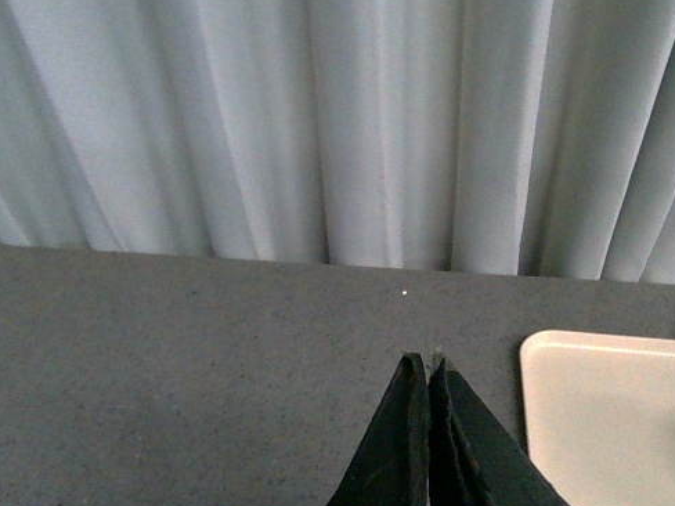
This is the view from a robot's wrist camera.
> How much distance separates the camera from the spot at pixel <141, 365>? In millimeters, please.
474
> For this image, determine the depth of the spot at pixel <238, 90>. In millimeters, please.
499
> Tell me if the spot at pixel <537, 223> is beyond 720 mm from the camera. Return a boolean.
False
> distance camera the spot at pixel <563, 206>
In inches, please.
20.5
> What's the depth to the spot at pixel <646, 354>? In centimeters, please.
45.0
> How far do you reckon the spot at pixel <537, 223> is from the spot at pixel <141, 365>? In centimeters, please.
39.4
